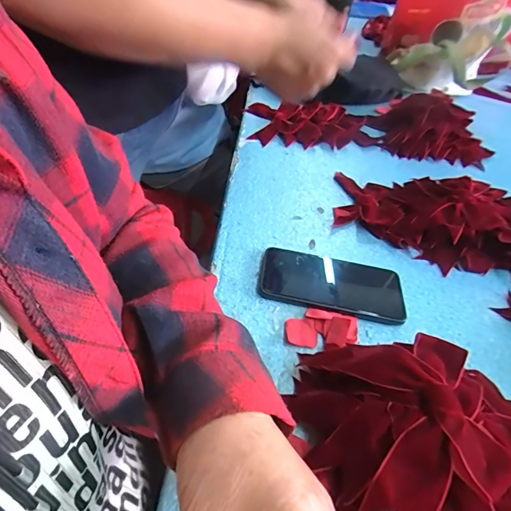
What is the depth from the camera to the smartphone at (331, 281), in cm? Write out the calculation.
Edges: (259, 270), (403, 300)
Real size parallel to the image plane ≈ 17.6 cm
Apparent size = sqrt((403 - 259)^2 + (300 - 270)^2) = 147 px
Focal length ≈ 380 px
Depth = focal length * real size / apparent size = 380 * 17.6 / 147 = 45.5 cm
